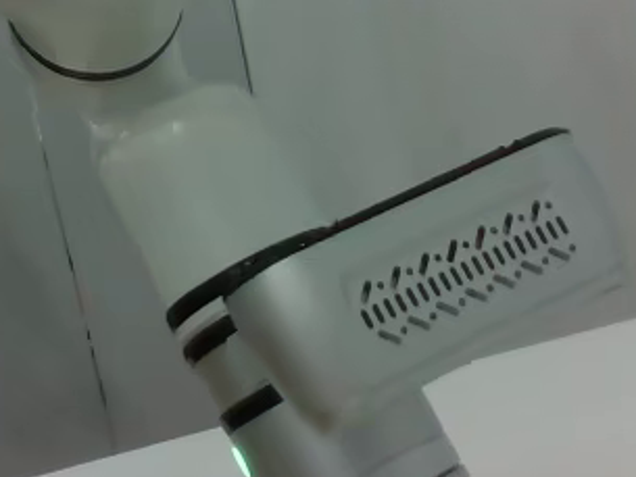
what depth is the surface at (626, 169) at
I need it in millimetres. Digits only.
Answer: 1079
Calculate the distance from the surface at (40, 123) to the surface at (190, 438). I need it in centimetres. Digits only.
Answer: 118.5
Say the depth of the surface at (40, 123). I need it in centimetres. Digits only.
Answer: 187.0
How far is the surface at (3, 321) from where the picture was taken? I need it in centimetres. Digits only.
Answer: 192.3
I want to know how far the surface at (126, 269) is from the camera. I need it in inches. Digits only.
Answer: 77.2
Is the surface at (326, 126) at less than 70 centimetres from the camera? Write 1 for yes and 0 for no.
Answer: 0
